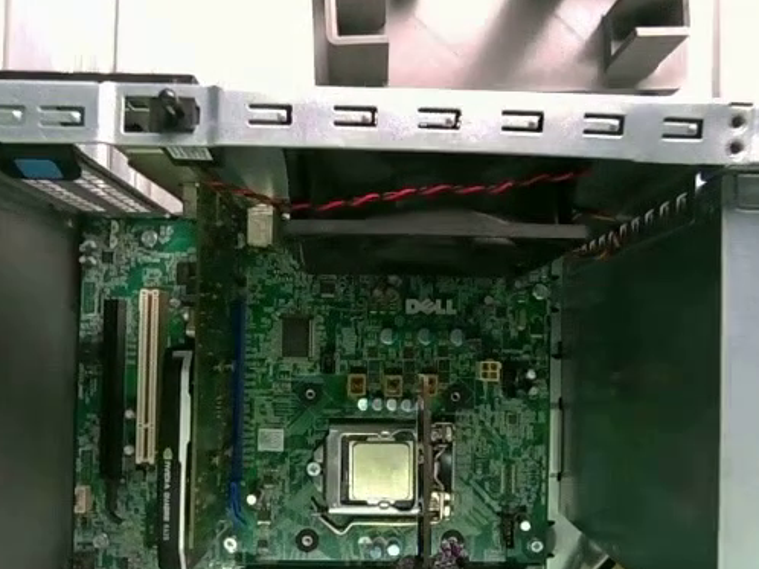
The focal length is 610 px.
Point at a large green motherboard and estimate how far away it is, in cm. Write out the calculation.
Location: (310, 365)
Opposite edges: (78, 430), (548, 448)
Apparent size = sqrt((548 - 78)**2 + (448 - 430)**2) = 470 px
Actual size ~ 24.2 cm
Depth = focal length * actual size / apparent size = 610 * 24.2 / 470 = 31.4 cm
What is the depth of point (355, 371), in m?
0.312
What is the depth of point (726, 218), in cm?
17.5
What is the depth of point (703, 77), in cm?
33.5
